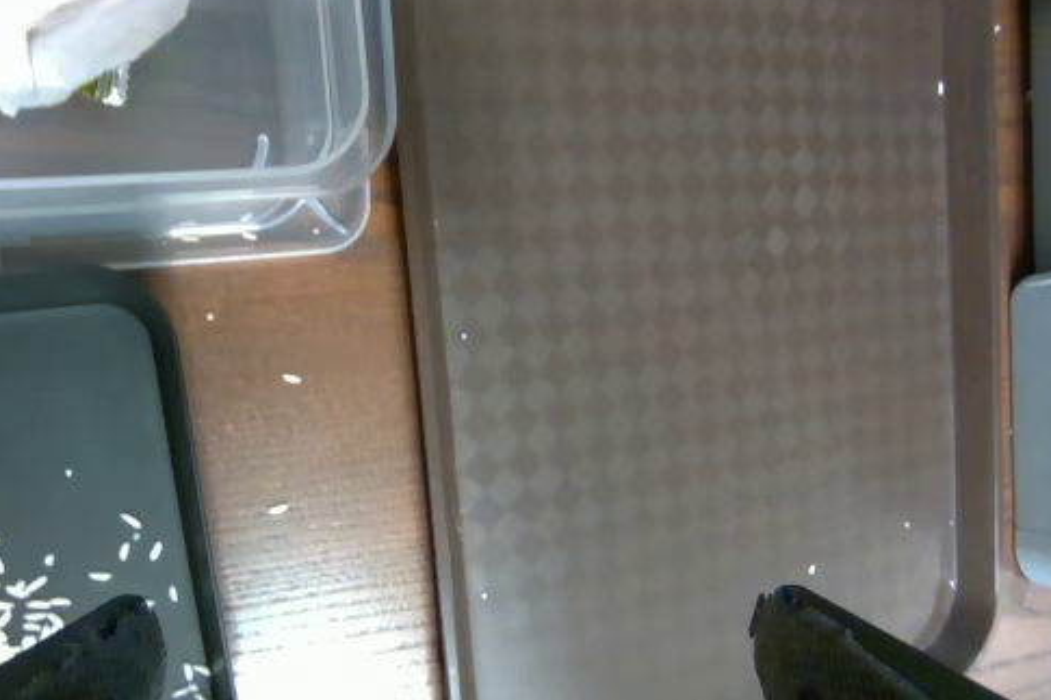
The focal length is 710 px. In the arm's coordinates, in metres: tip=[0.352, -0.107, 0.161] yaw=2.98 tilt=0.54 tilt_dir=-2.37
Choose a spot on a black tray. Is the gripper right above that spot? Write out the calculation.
Black tray: pixel (68, 451)
Going straight down, the gripper lands at: (290, 457)
Gap right in the picture ≈ -0.073 m
Gap up in the picture ≈ 0.004 m
Picture right, in the arm's axes = (cos(yaw), sin(yaw)) = (cos(2.98), sin(2.98)) = (-0.987, 0.161)
Picture up, in the arm's axes = (-sin(yaw), cos(yaw)) = (-0.161, -0.987)
Move = gap right · picture right + gap up · picture up = -0.073 · (-0.987, 0.161) + 0.004 · (-0.161, -0.987) = (0.071, -0.016) m
Target = tip + move = (0.352, -0.107) + (0.071, -0.016) = (0.423, -0.123) m
Distance to move = √(0.071² + (-0.016)²) = 0.073 m
Lined up (within 0.02 m)? 0.073 ≥ 0.02, so no
